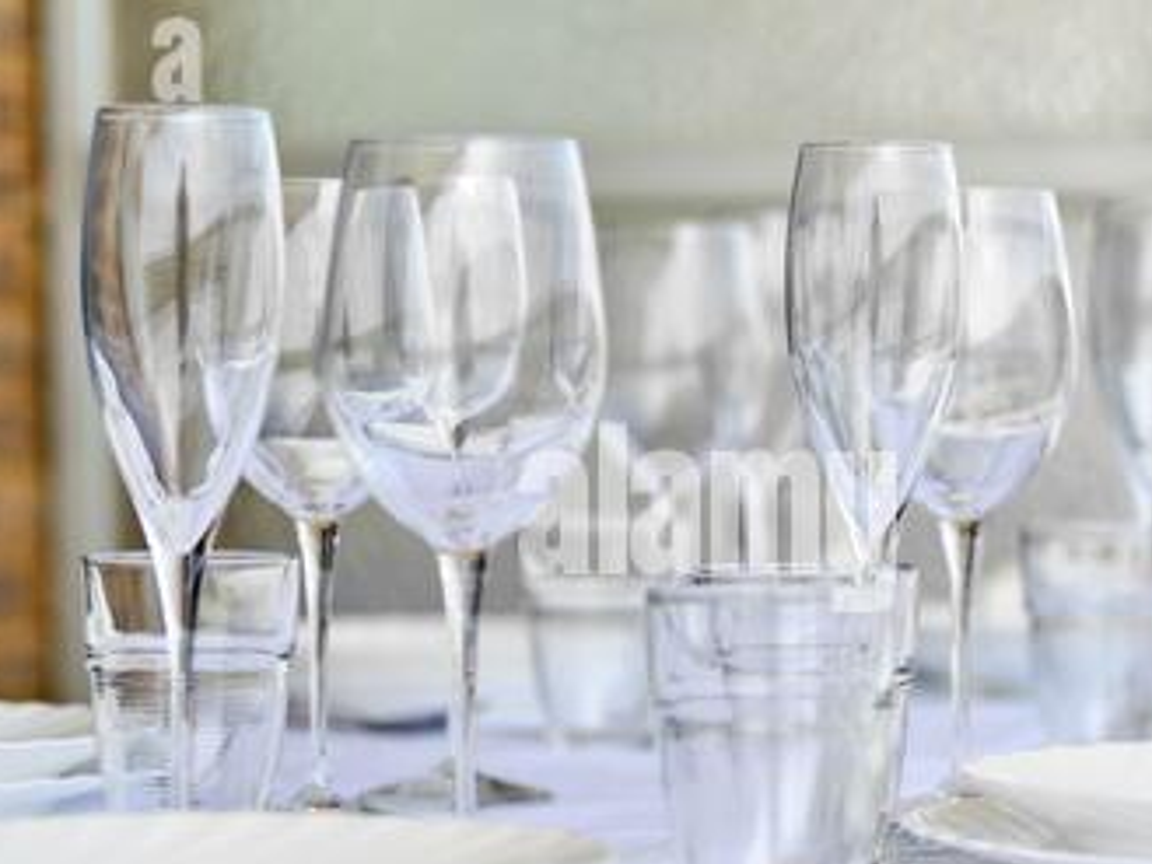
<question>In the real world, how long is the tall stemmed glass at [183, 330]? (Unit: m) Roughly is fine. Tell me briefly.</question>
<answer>0.2 meters, roughly.</answer>
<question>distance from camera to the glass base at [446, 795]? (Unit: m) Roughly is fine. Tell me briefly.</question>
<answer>Depth: 1.5 meters.</answer>
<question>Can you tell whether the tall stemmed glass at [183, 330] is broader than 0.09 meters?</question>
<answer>Nope.</answer>
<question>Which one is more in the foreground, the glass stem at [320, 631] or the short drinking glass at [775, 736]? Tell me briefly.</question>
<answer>Going with the short drinking glass.</answer>
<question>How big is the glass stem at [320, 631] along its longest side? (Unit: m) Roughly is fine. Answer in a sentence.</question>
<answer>It measures roughly 0.1 meters.</answer>
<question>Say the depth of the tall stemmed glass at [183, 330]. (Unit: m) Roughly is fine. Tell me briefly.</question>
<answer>Close to 1.3 meters.</answer>
